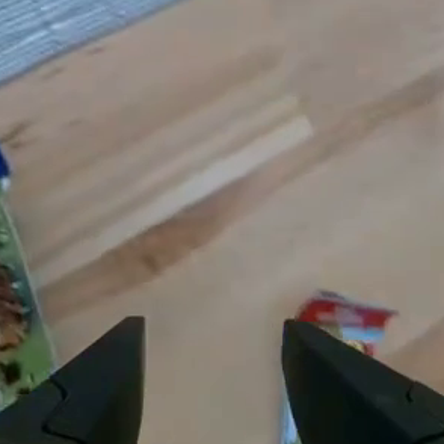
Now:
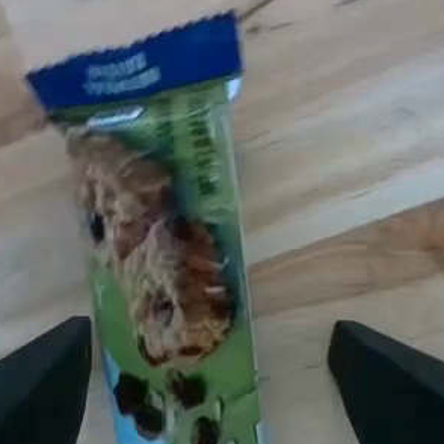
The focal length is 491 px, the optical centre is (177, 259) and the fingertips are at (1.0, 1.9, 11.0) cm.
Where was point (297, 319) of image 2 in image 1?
[73, 317]
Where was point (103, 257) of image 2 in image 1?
out of view
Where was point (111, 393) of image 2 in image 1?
out of view
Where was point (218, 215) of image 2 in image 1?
[9, 260]
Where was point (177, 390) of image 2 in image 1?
[0, 375]
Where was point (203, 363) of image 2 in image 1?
[15, 353]
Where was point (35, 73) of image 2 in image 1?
out of view
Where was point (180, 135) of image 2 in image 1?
out of view
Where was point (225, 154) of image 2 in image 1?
[8, 223]
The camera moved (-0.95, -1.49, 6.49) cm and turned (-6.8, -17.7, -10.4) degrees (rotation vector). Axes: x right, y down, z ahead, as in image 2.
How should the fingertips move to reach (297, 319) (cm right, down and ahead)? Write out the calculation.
In image 1: (73, 317)
Lens distortion: small
Corrected for the turn = (73, 317) rotated by (6.8, 17.7, 10.4) degrees = (223, 252)
Shift in x = 223 − 297 = -74 px
Pixels from centre = 223 − 177 = 46 px
Depth = (focal length × move right − pixels from centre × move ahead) / shift = (491 × (-0.95) − 46 × 6.49) / (-74) = (-466.45 − 298.54) / (-74) = -764.99 / (-74) = 10.3 cm
Right of the camera = (x − centre x) × depth / focal length = (297 − 177) × 10.3 / 491 = 2.5 cm
Down from the camera = (y − centre y) × depth / focal length = (319 − 259) × 10.3 / 491 = 1.3 cm
From the fingertips = (right, down, depth) − fingertips = (2.5, 1.3, 10.3) − (1.0, 1.9, 11.0) = (1.5, -0.6, -0.7) cm
Is that point where the fingertips would close? yes
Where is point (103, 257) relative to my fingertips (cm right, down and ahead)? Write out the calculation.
In image 1: out of view, so can't triangulate
Depth by eye ≈ 9.4 cm
Right of the camera = (x − centre x) × depth / focal length = (103 − 177) × 9.4 / 491 = -1.4 cm
Down from the camera = (y − centre y) × depth / focal length = (257 − 259) × 9.4 / 491 = 0.0 cm
From the fingertips = (right, down, depth) − fingertips = (-1.4, 0.0, 9.4) − (1.0, 1.9, 11.0) = (-2.4, -1.9, -1.6) cm
Is that point where the fingertips would close? no
